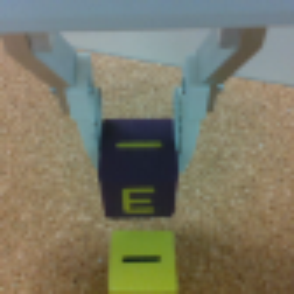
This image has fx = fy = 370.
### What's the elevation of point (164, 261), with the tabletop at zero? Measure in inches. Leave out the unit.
1.4

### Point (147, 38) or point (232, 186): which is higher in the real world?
point (147, 38)

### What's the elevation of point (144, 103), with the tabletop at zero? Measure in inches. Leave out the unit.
0.0

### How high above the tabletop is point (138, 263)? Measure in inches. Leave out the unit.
1.4

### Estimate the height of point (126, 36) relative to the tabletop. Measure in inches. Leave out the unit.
0.7

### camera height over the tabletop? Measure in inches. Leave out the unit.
8.6

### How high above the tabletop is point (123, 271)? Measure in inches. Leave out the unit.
1.5

